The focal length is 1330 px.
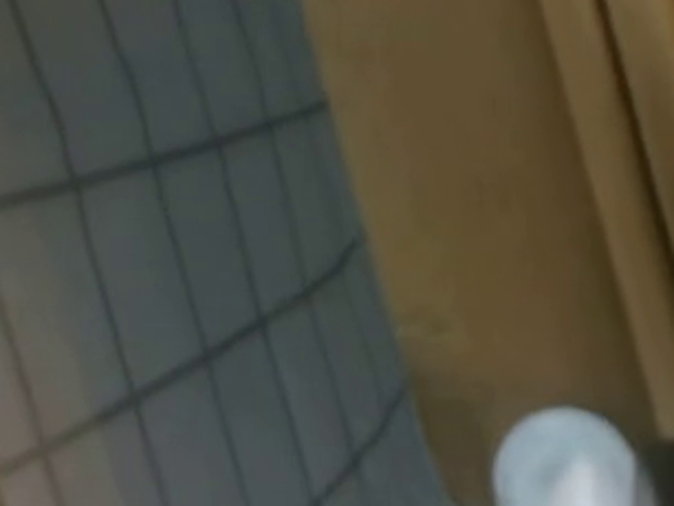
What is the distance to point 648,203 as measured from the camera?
0.451ft

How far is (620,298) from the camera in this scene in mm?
140

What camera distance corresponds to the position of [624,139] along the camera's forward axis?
13.7 centimetres

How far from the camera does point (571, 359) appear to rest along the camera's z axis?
0.471 ft

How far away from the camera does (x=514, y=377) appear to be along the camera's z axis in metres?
0.147

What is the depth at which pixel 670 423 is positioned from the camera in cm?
14.0

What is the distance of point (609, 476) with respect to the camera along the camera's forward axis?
0.141 metres

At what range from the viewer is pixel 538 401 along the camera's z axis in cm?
14.6

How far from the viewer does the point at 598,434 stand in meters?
0.143
